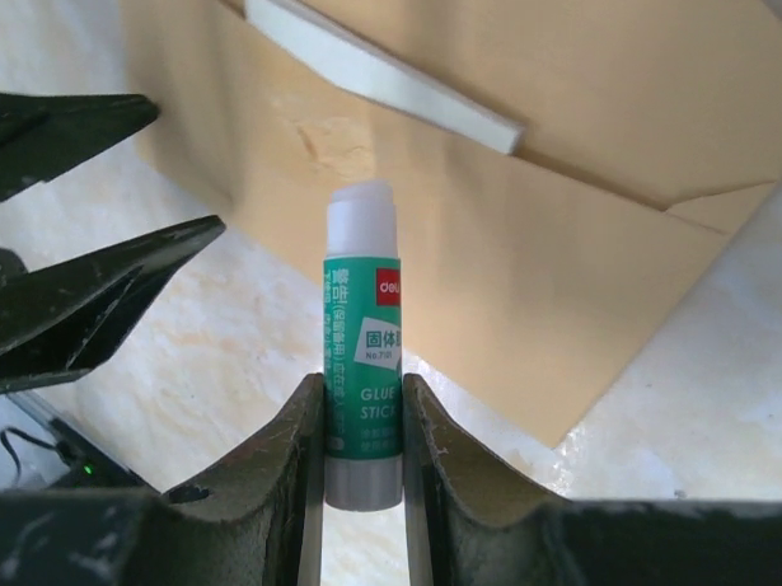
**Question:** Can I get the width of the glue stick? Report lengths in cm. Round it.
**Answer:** 2 cm

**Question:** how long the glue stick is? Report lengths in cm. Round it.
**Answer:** 8 cm

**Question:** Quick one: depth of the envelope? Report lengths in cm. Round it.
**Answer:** 12 cm

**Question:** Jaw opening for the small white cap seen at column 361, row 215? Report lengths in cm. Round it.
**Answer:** 2 cm

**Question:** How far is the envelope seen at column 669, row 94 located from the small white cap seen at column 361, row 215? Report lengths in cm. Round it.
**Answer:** 7 cm

